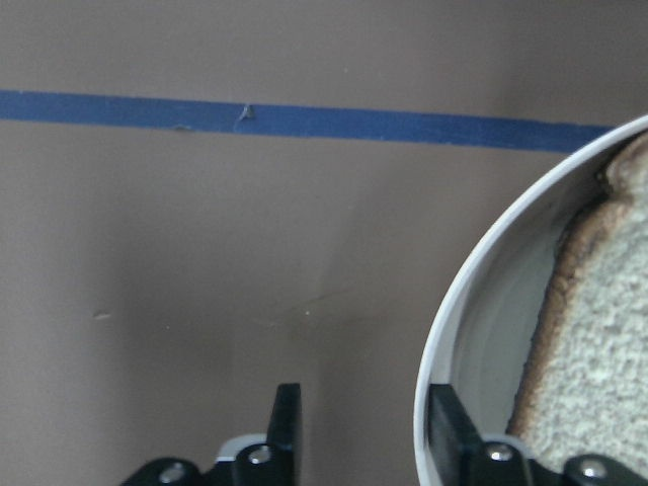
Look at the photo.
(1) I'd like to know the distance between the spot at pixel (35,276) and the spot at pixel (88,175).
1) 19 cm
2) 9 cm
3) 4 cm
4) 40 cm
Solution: 3
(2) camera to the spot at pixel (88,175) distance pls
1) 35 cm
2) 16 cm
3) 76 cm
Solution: 2
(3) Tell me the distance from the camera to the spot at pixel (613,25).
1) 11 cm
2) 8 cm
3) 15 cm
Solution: 3
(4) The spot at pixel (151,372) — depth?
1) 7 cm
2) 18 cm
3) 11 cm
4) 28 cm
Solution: 2
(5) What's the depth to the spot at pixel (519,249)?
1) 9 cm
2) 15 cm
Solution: 2
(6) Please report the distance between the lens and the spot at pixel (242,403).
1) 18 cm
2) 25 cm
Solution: 1
